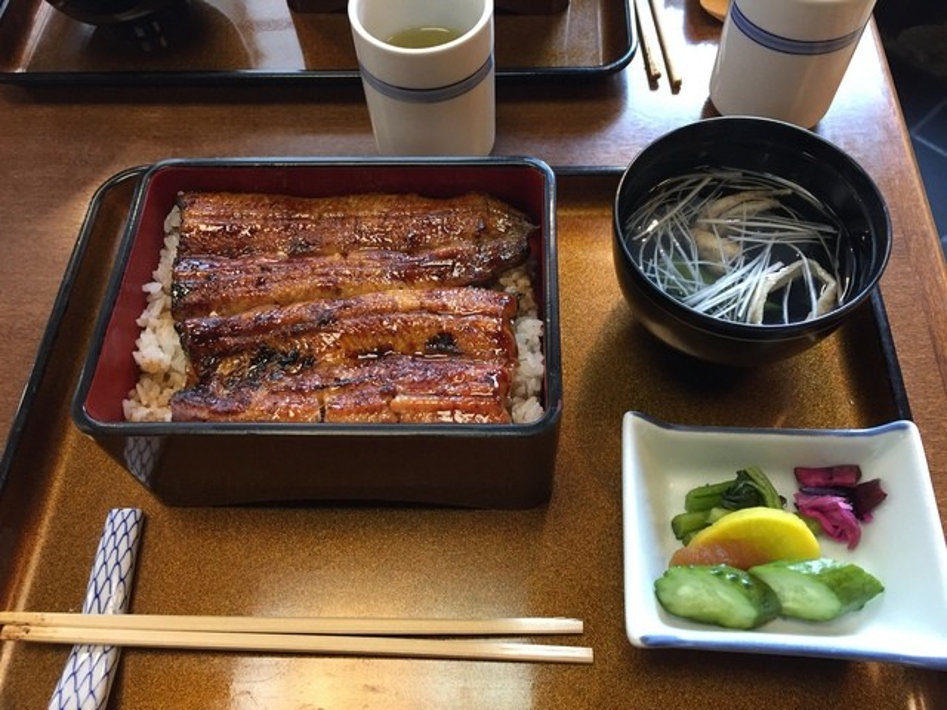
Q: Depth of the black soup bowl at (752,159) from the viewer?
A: ~47.0 centimeters
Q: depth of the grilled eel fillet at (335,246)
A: ~47.4 centimeters
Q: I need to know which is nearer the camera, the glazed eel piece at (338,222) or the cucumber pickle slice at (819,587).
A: the cucumber pickle slice
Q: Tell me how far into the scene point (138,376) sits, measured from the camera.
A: ~45.6 centimeters
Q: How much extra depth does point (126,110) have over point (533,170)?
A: ~10.8 centimeters
